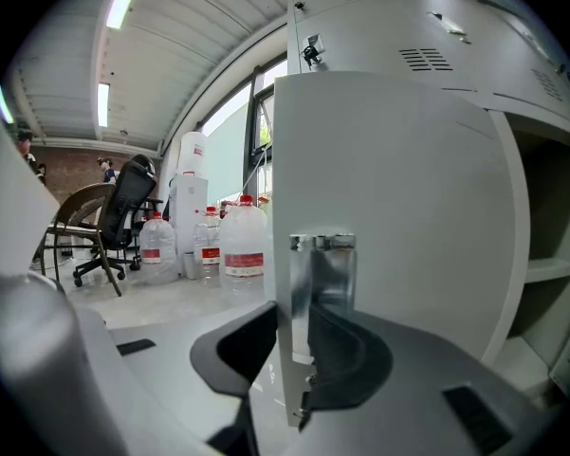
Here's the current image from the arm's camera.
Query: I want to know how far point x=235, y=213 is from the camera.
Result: Looks like 62.0 centimetres.
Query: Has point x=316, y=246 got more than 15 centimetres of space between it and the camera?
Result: no
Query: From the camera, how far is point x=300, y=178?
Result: Maybe 9.8 centimetres.
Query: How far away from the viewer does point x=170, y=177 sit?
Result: It's 267.5 centimetres away.
